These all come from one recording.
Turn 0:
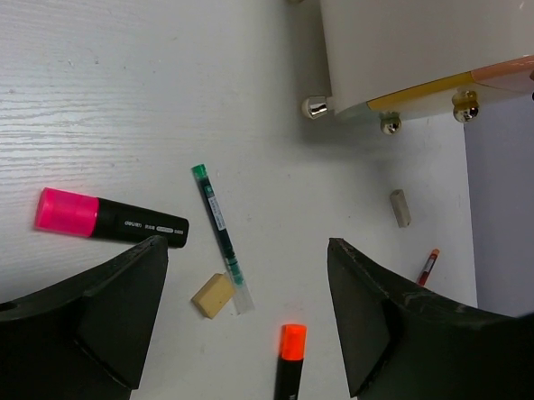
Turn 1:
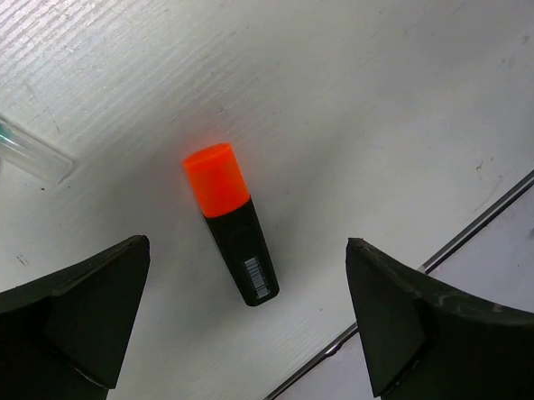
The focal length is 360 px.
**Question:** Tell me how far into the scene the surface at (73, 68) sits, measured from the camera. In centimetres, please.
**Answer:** approximately 15.1 cm

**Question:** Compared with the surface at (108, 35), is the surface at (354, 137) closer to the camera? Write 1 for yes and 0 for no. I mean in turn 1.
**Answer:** 0

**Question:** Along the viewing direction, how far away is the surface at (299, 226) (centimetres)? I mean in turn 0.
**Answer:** approximately 38.4 cm

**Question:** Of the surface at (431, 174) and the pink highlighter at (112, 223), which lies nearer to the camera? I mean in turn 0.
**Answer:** the pink highlighter at (112, 223)

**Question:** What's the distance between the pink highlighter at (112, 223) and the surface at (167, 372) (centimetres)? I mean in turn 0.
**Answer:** approximately 13.1 cm

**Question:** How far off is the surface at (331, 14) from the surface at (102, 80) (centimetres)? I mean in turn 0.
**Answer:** approximately 21.4 cm

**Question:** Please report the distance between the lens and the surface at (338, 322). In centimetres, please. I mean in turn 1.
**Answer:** approximately 27.2 cm

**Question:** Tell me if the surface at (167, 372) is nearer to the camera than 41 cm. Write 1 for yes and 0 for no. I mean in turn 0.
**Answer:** 1

